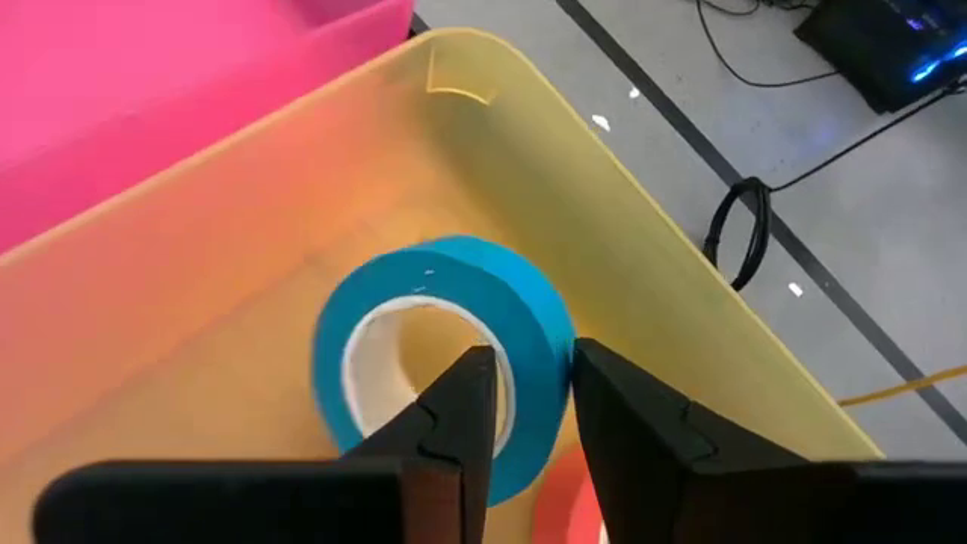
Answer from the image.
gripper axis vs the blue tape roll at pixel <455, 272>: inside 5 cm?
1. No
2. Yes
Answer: 2
